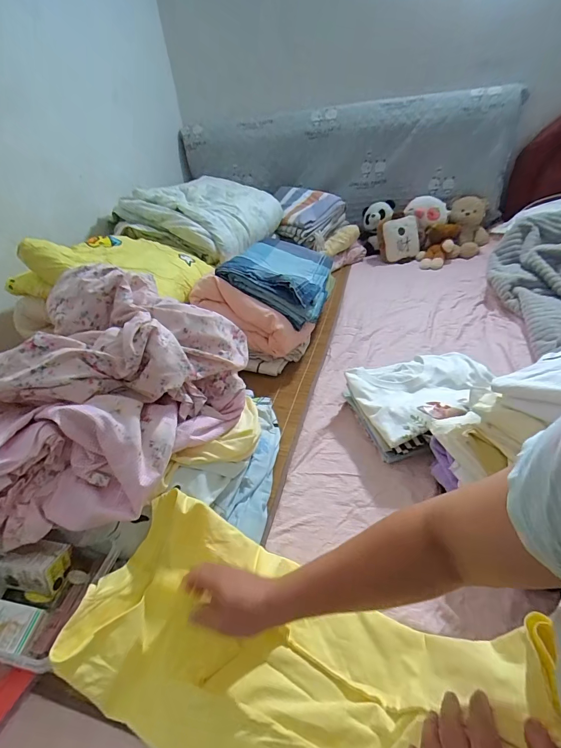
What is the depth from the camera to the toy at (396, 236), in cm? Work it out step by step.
Opposite edges: (401, 216), (401, 262)
Real size across the view ≈ 20.7 cm
Apparent size = 262 - 216 = 46 px
Focal length ≈ 350 px
Distance = focal length * real size / apparent size = 350 * 20.7 / 46 = 157.5 cm
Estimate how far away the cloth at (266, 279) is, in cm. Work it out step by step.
Opposite edges: (225, 261), (315, 322)
Real size across the view ≈ 32.3 cm
Apparent size = sqrt((315 - 225)^2 + (322 - 261)^2) = 109 px
Distance = focal length * real size / apparent size = 350 * 32.3 / 109 = 103.7 cm
